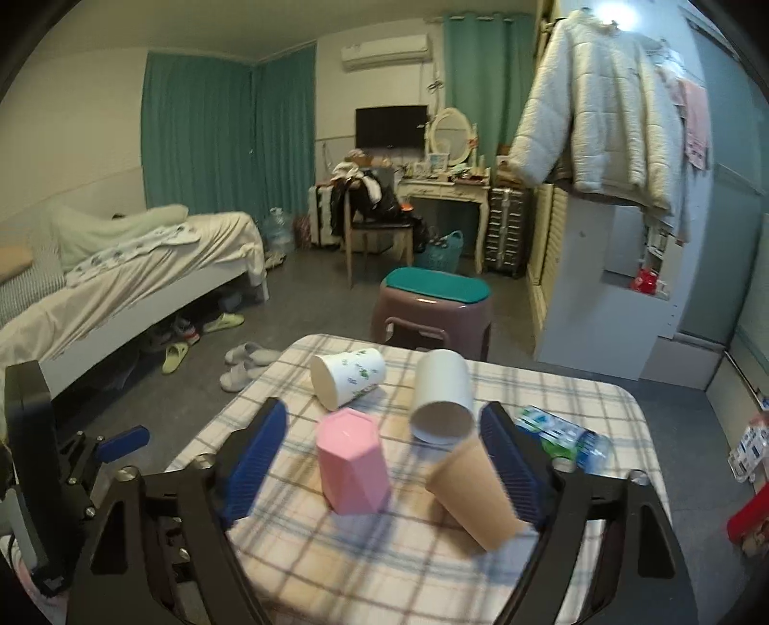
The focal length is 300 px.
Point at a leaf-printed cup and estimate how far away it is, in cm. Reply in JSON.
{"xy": [347, 378], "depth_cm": 34.0}
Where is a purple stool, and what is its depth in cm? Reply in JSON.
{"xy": [433, 308], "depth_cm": 76.0}
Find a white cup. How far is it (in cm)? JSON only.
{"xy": [442, 397], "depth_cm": 28.7}
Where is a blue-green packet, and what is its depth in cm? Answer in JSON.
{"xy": [560, 435], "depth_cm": 23.2}
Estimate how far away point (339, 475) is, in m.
0.21
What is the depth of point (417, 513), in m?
0.24
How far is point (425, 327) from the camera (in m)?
0.78
